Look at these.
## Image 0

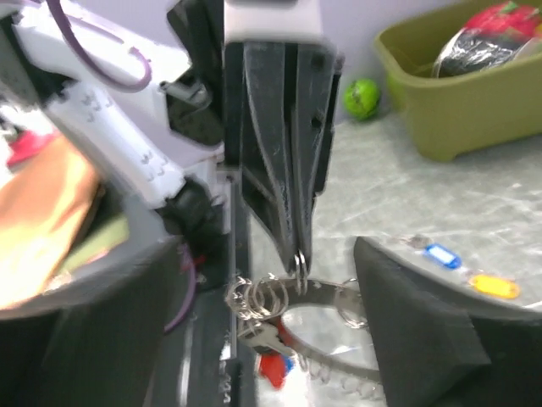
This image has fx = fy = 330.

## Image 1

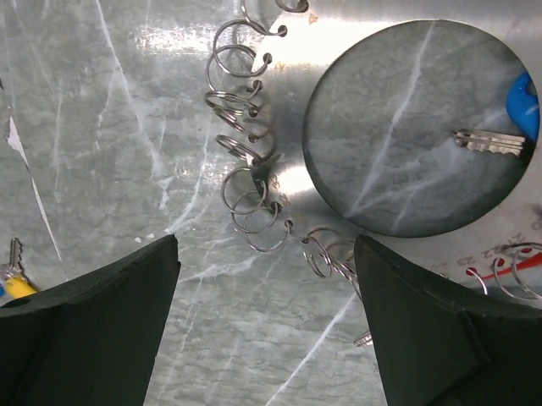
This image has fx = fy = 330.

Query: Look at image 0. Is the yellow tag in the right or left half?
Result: right
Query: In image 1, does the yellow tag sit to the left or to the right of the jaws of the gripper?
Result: left
